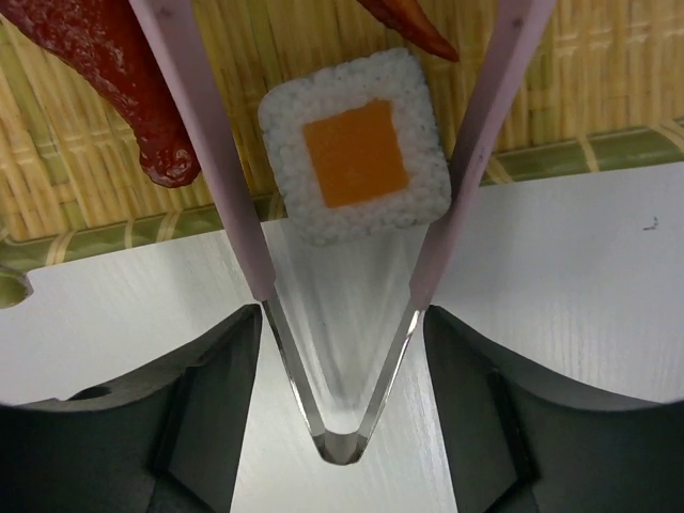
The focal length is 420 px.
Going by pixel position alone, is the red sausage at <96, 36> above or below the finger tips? Above
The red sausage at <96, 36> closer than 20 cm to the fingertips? Yes
